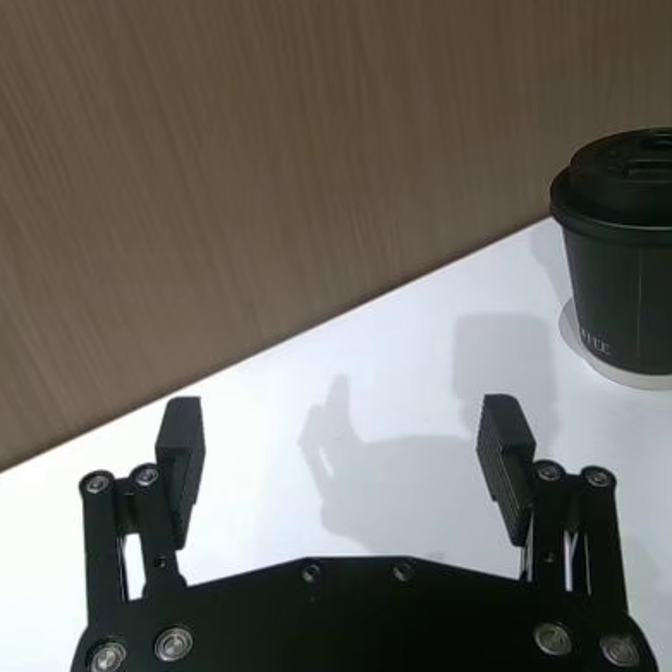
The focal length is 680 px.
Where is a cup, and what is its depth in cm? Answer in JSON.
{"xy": [657, 207], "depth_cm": 27.2}
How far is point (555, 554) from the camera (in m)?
0.14
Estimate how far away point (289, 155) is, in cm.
38.5
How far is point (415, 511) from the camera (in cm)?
29.1
